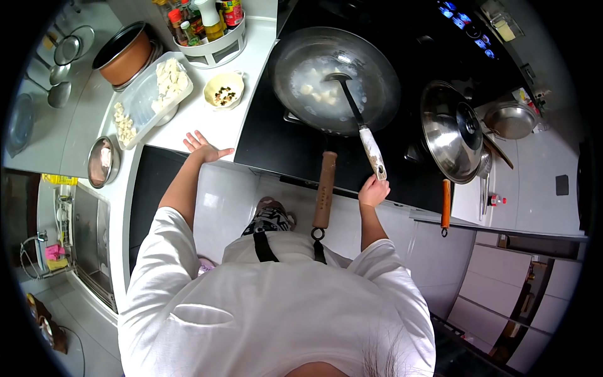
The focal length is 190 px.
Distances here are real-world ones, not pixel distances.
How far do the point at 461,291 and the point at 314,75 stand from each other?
101.32 inches

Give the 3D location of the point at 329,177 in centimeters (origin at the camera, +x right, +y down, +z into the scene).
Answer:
(6.1, -1.9, 37.7)

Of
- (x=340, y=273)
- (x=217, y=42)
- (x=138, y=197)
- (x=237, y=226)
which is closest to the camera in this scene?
(x=340, y=273)

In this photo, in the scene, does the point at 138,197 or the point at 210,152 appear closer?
the point at 210,152

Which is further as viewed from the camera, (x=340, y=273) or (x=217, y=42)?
(x=217, y=42)

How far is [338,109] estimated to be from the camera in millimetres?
502

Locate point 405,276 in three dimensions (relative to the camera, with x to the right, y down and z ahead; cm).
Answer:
(19.2, 16.2, 28.1)

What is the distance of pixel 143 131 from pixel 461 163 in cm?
101.5

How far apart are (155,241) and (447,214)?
2.247 feet

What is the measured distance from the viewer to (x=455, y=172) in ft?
1.64

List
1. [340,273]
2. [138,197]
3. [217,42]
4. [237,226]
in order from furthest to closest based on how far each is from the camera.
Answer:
1. [237,226]
2. [138,197]
3. [217,42]
4. [340,273]

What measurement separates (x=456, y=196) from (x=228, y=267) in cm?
91.7

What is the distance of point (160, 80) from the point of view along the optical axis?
1.344 ft

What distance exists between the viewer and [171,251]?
221 millimetres

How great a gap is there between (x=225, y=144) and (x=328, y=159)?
0.33 metres

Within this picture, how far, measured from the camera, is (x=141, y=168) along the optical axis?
22.90 inches

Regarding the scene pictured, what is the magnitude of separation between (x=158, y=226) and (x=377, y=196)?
56.0 centimetres

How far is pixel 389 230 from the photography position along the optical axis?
1457mm

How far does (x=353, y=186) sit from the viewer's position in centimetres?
60.0

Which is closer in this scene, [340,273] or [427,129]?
[340,273]

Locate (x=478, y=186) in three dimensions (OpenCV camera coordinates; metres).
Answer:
(0.957, -0.004, 0.688)

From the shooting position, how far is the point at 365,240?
18.54 inches

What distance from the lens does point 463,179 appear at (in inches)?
19.22
